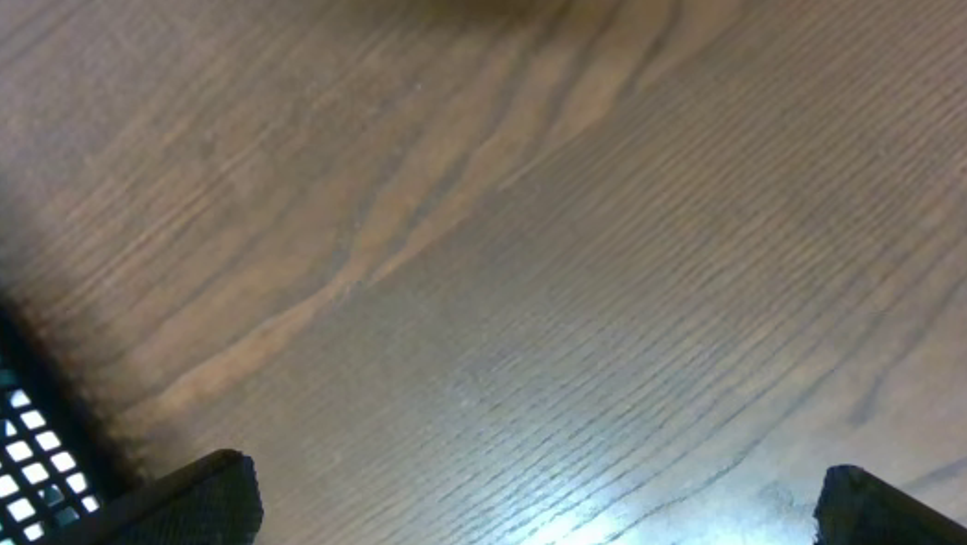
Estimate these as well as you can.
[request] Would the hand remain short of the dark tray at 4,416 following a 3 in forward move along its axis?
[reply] yes
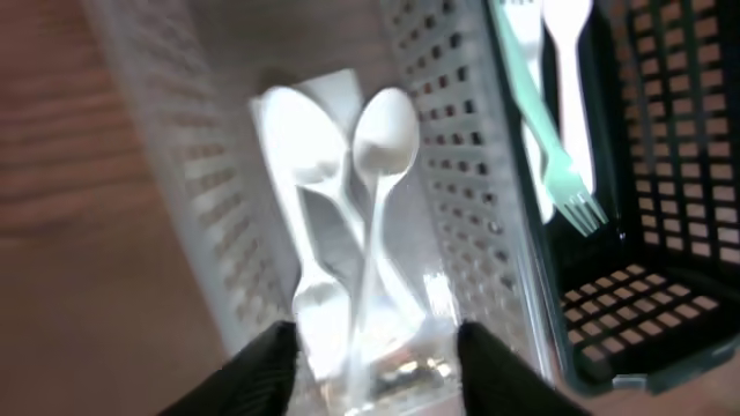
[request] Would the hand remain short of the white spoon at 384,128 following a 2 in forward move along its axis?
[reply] yes
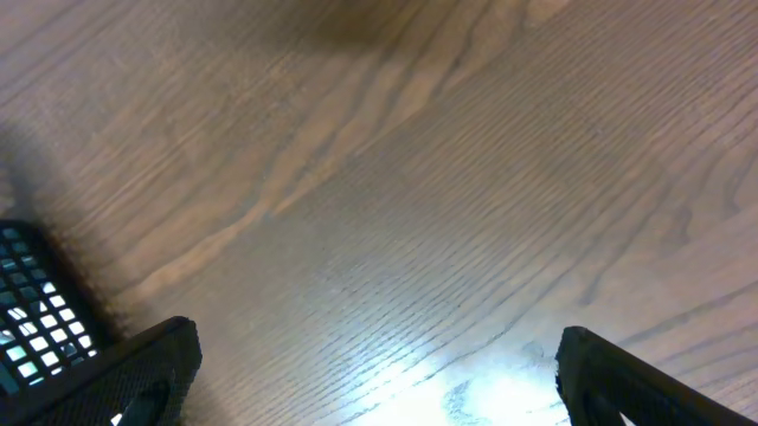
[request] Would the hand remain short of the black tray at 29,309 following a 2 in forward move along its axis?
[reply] yes
